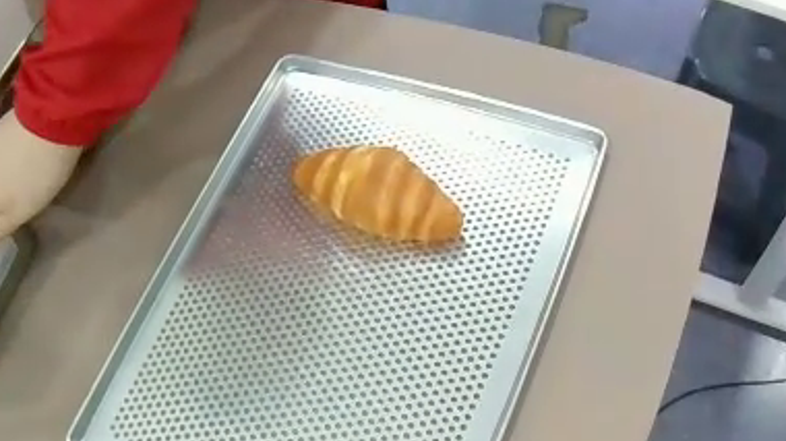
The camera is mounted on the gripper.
**Question:** i wonder if the croissant at pixel (373, 187) is wider than 6.2 inches
**Answer:** No.

**Question:** What's the overall length of the croissant at pixel (373, 187)?
**Answer:** Approximately 5.6 inches.

**Question:** If you stretched a string from the large perforated metal tray at pixel (309, 384) straight to the croissant at pixel (373, 187), how long would it be?
**Answer:** Approximately 6.1 inches.

